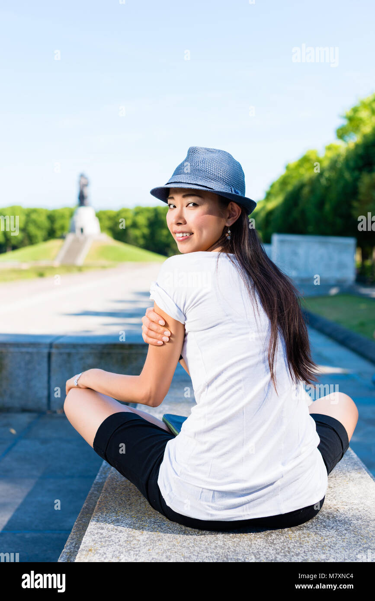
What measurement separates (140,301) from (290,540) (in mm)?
12679

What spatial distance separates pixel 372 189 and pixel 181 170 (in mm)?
21764

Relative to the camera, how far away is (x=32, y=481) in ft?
10.7

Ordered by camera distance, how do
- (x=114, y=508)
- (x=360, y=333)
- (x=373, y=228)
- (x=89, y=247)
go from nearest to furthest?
(x=114, y=508) < (x=360, y=333) < (x=373, y=228) < (x=89, y=247)

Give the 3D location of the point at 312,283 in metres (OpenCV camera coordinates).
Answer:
(4.86, -0.65, 20.92)

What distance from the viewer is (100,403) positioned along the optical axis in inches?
86.6

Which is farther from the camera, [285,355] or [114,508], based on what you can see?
[114,508]

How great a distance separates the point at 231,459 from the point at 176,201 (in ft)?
3.01

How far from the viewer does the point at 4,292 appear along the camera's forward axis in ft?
50.8

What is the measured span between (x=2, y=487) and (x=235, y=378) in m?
2.07

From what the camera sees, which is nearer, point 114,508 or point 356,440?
point 114,508

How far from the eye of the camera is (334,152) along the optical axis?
133 ft

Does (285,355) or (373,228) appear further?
(373,228)

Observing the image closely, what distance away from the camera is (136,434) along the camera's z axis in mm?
2094

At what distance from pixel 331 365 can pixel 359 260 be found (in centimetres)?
4094

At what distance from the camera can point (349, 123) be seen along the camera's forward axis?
34344mm

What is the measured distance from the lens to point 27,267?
4059 centimetres

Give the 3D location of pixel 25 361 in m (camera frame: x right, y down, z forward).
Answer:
(-1.39, 0.52, 4.63)

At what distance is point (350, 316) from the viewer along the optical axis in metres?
11.6

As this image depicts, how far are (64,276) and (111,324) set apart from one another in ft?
59.3

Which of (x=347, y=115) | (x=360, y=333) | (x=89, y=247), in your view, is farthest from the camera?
(x=89, y=247)

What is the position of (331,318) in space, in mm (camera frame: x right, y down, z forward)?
(3060, 391, 11438)
